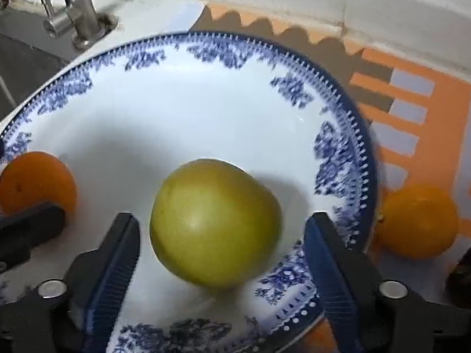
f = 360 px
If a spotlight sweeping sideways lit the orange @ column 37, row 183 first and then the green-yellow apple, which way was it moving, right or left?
right

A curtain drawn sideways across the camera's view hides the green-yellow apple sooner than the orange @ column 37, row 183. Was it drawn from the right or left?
right

